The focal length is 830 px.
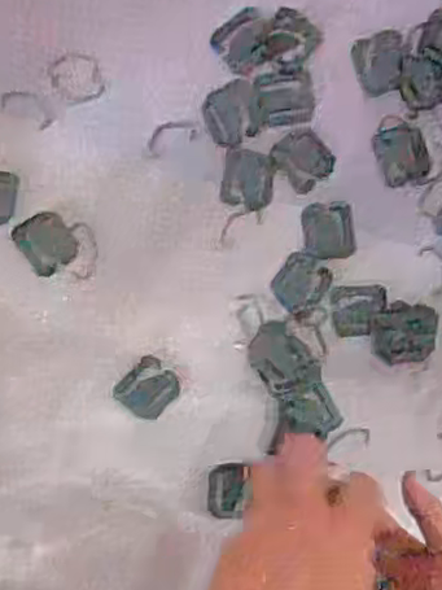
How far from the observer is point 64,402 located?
0.571m

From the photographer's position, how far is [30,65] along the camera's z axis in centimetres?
57.5

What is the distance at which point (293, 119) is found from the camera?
0.583m

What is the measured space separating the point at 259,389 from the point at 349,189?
15.1 cm

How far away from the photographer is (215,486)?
0.565 m

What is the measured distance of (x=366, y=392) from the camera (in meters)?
0.574

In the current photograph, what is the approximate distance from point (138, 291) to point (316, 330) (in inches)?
4.98

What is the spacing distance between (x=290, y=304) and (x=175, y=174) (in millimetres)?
119

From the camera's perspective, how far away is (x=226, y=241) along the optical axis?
57.8 cm

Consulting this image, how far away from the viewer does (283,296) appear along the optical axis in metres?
0.576

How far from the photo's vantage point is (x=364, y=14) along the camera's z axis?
0.587 m

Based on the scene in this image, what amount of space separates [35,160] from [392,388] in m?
0.289

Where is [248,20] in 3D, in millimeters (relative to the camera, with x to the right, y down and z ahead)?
(19, -184, 585)

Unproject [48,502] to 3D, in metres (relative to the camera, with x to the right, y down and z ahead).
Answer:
(-0.119, 0.143, 0.562)

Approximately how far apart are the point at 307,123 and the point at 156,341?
18.2 centimetres

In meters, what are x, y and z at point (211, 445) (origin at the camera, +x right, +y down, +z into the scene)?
(-0.006, 0.105, 0.568)

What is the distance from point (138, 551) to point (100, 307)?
0.559ft

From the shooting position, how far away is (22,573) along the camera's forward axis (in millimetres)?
551
